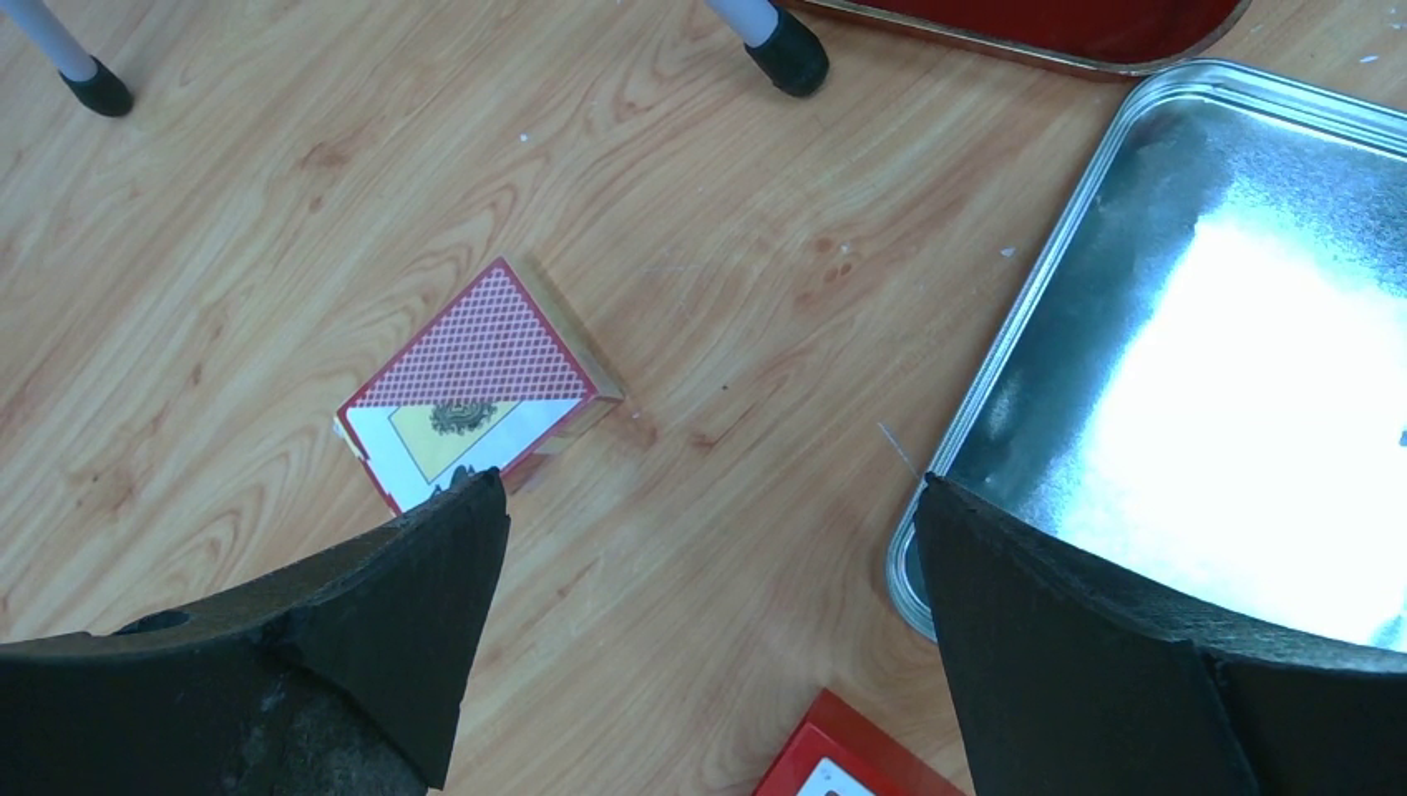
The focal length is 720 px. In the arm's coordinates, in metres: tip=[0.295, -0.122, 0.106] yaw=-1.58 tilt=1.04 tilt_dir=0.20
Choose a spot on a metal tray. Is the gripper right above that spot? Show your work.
Metal tray: pixel (1180, 427)
Spot straight below the gripper: (800, 488)
Error right in the image ≈ 0.111 m
Error up in the image ≈ 0.020 m
Image right, in the arm's axes = (cos(yaw), sin(yaw)) = (cos(-1.58), sin(-1.58)) = (-0.009, -1.000)
Image up, in the arm's axes = (-sin(yaw), cos(yaw)) = (1.000, -0.009)
Move = error right × image right + error up × image up = 0.111 × (-0.009, -1.000) + 0.020 × (1.000, -0.009) = (0.019, -0.111) m
Goal = tip + move = (0.295, -0.122) + (0.019, -0.111) = (0.314, -0.233) m
Length of the move = √(0.019² + (-0.111)²) = 0.113 m
Lined up (within 0.02 m)? 0.113 ≥ 0.02, so no
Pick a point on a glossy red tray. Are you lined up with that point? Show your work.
Glossy red tray: pixel (1110, 37)
Spot straight below the gripper: (800, 488)
Error right in the image ≈ 0.097 m
Error up in the image ≈ 0.137 m
Image right, in the arm's axes = (cos(yaw), sin(yaw)) = (cos(-1.58), sin(-1.58)) = (-0.009, -1.000)
Image up, in the arm's axes = (-sin(yaw), cos(yaw)) = (1.000, -0.009)
Move = error right × image right + error up × image up = 0.097 × (-0.009, -1.000) + 0.137 × (1.000, -0.009) = (0.136, -0.098) m
Goal = tip + move = (0.295, -0.122) + (0.136, -0.098) = (0.431, -0.220) m
Length of the move = √(0.136² + (-0.098)²) = 0.168 m
Lined up (within 0.02 m)? 0.168 ≥ 0.02, so no
